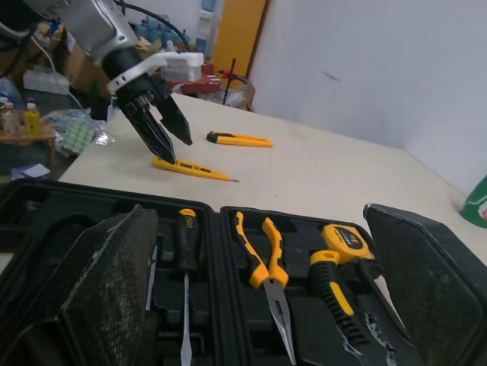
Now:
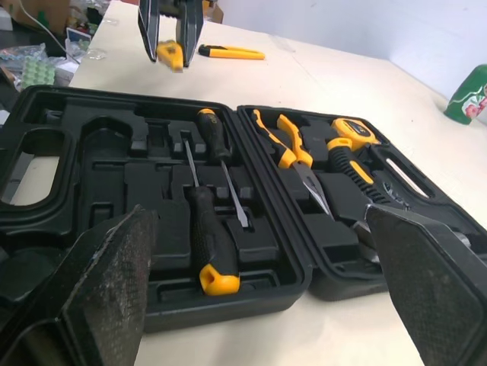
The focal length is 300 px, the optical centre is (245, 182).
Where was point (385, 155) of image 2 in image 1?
[375, 274]
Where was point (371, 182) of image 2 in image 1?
[351, 313]
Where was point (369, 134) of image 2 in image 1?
[361, 246]
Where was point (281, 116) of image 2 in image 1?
[266, 219]
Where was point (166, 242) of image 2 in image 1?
out of view
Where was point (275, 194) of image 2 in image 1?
[230, 325]
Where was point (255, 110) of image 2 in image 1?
[238, 213]
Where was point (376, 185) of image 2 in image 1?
[356, 318]
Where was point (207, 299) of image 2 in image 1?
out of view
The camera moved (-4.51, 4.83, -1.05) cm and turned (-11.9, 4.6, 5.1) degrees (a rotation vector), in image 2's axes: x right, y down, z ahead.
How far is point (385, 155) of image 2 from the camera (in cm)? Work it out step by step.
Same point in image 1: (375, 274)
Lens distortion: small
Corrected for the turn = (375, 274) rotated by (11.9, -4.6, -5.1) degrees = (348, 197)
Disparity in y = 197 - 155 = 42 px
Pixels from centre = 197 - 182 = 15 px
Depth = (focal length · move down - pixels from centre · move ahead) / disparity = (300 · 4.83 - 15 · (-1.05)) / 42 = (1449 - (-15.75)) / 42 = 1464.75 / 42 = 34.9 cm
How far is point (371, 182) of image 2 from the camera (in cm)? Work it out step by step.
Same point in image 1: (351, 313)
Lens distortion: small
Corrected for the turn = (351, 313) rotated by (11.9, -4.6, -5.1) degrees = (327, 234)
Disparity in y = 234 - 182 = 52 px
Pixels from centre = 234 - 182 = 52 px
Depth = (focal length · move down - pixels from centre · move ahead) / disparity = (300 · 4.83 - 52 · (-1.05)) / 52 = (1449 - (-54.6)) / 52 = 1503.6 / 52 = 28.9 cm
